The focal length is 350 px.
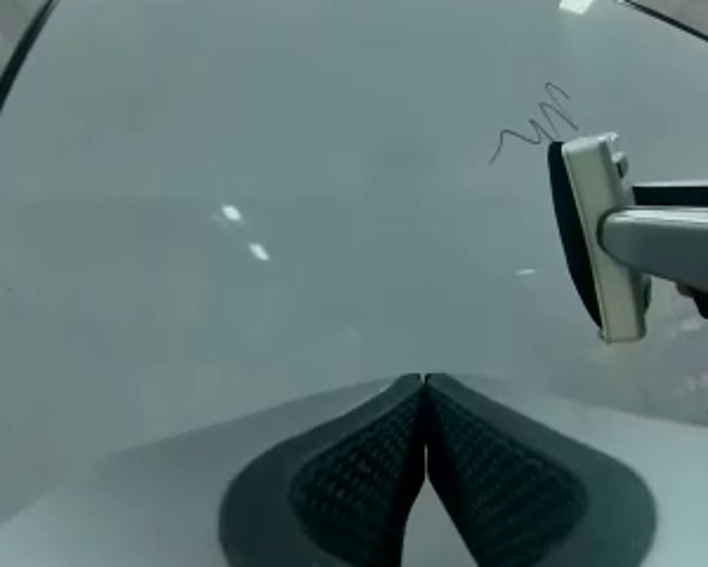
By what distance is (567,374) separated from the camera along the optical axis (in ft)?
0.91

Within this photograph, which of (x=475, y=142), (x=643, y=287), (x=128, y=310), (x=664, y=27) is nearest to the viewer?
(x=643, y=287)

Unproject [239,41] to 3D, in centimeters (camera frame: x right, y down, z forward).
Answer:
(-11.8, -22.3, 28.7)

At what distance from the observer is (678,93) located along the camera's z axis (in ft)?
1.18

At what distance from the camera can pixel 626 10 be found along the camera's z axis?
380 mm

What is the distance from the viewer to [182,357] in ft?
0.82

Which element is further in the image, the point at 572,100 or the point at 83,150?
the point at 572,100

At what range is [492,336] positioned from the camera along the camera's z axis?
274 mm

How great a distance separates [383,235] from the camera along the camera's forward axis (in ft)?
0.90

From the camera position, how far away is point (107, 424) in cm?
23.9

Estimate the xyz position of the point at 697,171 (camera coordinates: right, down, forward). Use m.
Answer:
(0.470, -0.134, 0.337)

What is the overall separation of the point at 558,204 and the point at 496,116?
0.20 metres

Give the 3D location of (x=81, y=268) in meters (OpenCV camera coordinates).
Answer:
(-0.210, -0.003, 0.250)

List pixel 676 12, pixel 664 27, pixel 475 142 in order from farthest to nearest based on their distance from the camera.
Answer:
pixel 676 12, pixel 664 27, pixel 475 142

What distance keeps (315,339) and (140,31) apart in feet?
1.11

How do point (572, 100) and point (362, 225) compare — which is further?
point (572, 100)

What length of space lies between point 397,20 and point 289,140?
0.625 ft

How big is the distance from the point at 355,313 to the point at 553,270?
0.18 meters

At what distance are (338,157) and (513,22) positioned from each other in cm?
30.1

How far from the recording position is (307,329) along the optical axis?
0.26 m

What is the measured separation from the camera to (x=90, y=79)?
269mm

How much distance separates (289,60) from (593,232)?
0.962ft

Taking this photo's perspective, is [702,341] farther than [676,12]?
No
